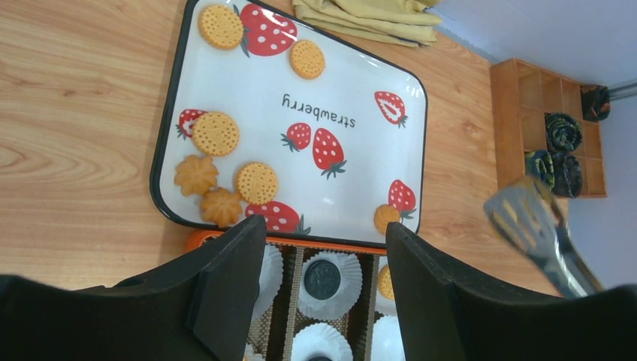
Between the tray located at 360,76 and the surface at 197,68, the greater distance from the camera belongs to the tray located at 360,76.
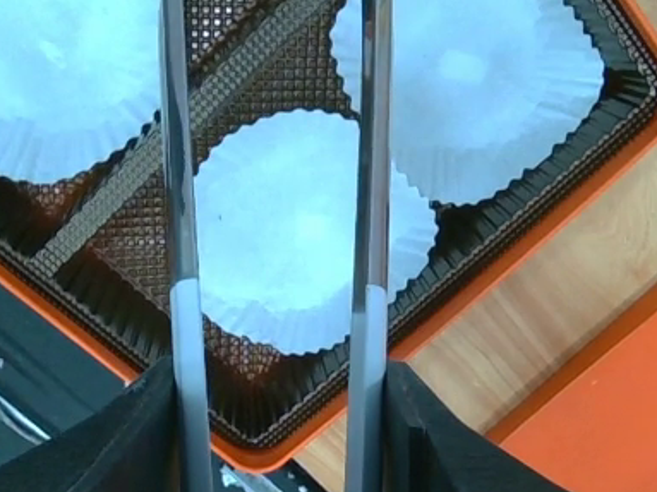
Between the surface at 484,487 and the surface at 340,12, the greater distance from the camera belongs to the surface at 340,12.
